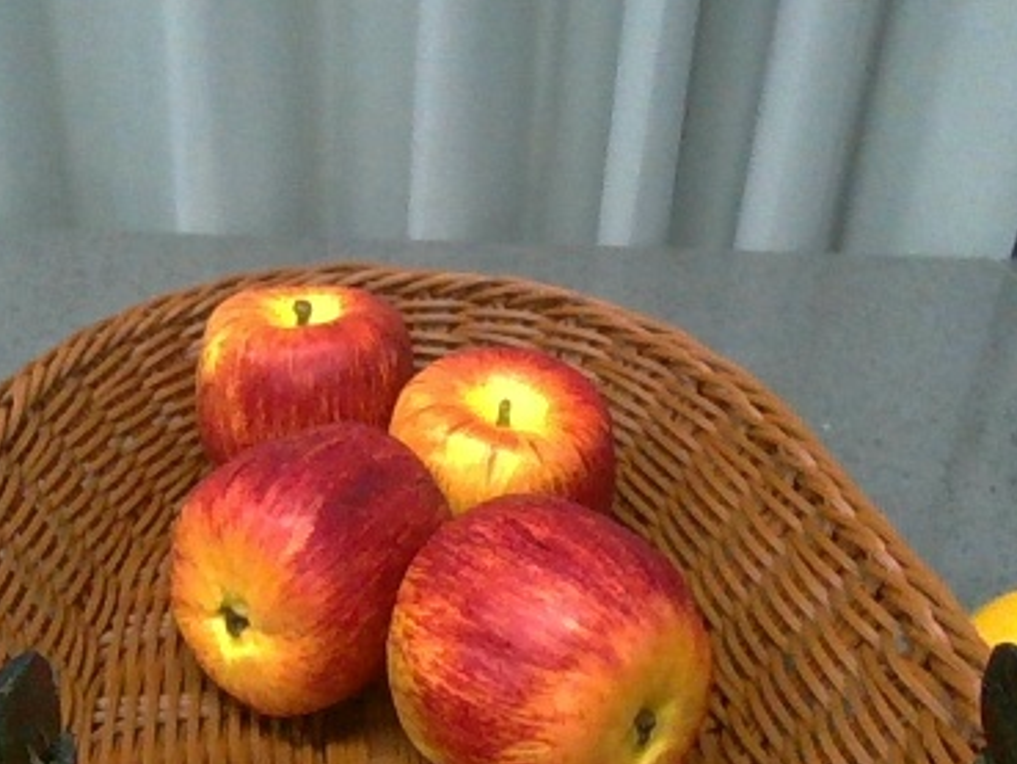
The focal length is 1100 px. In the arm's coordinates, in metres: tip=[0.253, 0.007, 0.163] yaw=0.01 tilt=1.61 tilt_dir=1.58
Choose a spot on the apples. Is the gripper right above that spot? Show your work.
Apples: pixel (547, 660)
Where the gripper would land: below the picture
Error right in the picture ≈ 0.024 m
Error up in the picture ≈ 0.096 m
Picture right, in the arm's axes = (cos(yaw), sin(yaw)) = (cos(0.01), sin(0.01)) = (1.000, 0.010)
Picture up, in the arm's axes = (-sin(yaw), cos(yaw)) = (-0.010, 1.000)
Move = error right · picture right + error up · picture up = 0.024 · (1.000, 0.010) + 0.096 · (-0.010, 1.000) = (0.023, 0.096) m
New position = tip + move = (0.253, 0.007) + (0.023, 0.096) = (0.276, 0.103) m
Length of the move = √(0.023² + 0.096²) = 0.099 m
Lined up (within 0.02 m)? 0.099 ≥ 0.02, so no
